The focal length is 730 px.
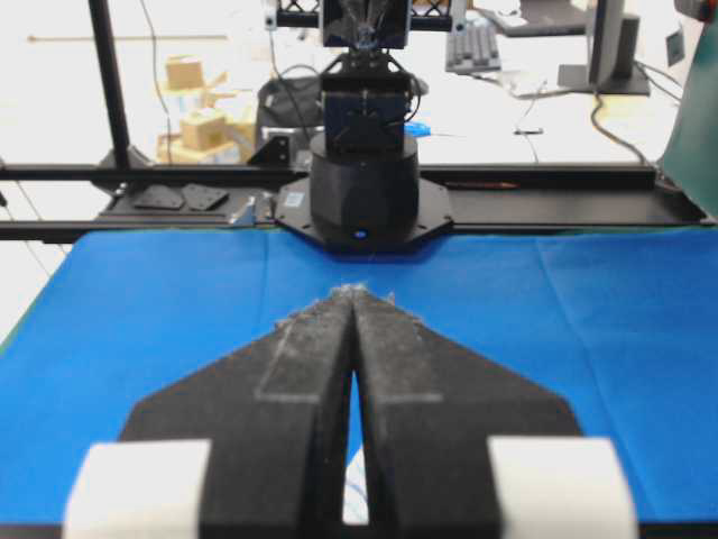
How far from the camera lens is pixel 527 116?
1289 mm

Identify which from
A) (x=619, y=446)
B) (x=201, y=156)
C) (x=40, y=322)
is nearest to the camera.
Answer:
(x=619, y=446)

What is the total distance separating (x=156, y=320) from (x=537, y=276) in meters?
0.37

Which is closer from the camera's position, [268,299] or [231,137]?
[268,299]

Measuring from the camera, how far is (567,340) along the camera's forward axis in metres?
0.64

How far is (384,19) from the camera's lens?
67.2 centimetres

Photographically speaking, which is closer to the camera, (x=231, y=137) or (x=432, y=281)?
(x=432, y=281)

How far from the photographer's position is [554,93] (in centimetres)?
140.1

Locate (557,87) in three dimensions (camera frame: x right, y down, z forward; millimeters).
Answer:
(399, -383, 1436)

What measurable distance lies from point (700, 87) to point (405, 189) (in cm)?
38.1

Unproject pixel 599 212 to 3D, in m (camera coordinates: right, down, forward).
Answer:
(0.293, -0.082, 0.871)

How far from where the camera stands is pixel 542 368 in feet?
1.98

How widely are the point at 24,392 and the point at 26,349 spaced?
60mm

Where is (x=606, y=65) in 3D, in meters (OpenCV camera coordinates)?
(0.485, -0.416, 1.405)

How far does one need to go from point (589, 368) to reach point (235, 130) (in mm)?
2576

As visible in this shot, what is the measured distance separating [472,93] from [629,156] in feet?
1.26

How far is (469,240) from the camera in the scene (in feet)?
2.59

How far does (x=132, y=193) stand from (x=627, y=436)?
65.4 cm

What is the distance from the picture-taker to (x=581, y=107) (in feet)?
4.36

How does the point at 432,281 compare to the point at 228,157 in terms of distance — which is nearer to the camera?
the point at 432,281

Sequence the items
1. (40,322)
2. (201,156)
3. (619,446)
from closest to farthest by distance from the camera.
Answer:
(619,446) → (40,322) → (201,156)

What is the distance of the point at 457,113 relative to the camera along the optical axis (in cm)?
130.1

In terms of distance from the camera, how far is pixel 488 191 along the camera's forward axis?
3.034 ft
